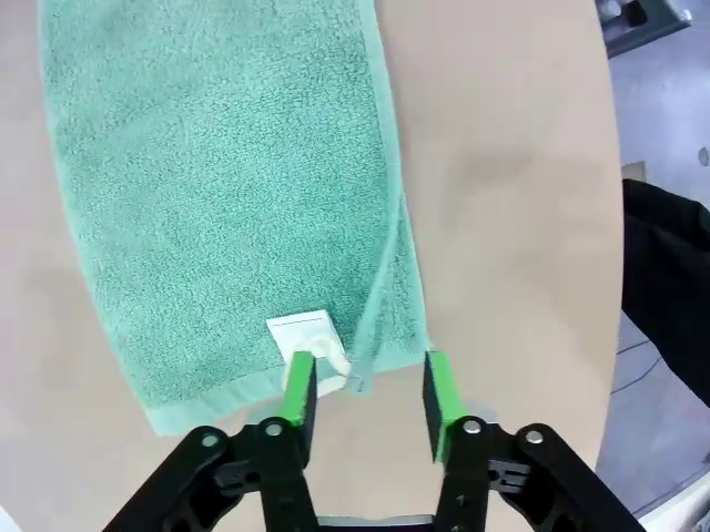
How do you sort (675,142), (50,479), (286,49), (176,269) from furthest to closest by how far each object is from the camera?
(675,142), (50,479), (176,269), (286,49)

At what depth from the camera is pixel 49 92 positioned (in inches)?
6.25

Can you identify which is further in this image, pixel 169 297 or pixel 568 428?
pixel 568 428

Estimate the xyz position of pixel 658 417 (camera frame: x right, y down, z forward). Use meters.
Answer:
(1.452, 0.698, 1.468)

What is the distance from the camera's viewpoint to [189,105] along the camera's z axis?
0.566 feet

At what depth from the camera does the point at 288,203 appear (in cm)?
19.1

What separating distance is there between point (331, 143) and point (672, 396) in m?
2.075

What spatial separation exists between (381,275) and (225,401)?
0.118 metres

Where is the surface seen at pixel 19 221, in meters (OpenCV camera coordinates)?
(-0.199, -0.030, 0.178)

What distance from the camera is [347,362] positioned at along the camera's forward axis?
0.216 m

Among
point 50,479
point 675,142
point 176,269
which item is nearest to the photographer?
point 176,269

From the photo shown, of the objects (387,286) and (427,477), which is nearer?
(387,286)

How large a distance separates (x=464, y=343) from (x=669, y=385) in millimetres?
1883

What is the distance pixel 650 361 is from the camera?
1.353m

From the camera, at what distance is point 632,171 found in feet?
3.783

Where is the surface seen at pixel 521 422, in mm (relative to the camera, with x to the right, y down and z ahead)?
(113, 103, 249)

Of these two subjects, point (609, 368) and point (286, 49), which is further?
point (609, 368)

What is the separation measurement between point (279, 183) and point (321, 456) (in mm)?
170

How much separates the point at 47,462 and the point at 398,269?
314 millimetres

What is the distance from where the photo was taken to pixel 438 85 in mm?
180

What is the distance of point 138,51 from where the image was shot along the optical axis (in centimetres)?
16.0

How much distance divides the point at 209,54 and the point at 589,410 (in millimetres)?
333

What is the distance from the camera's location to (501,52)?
0.579ft
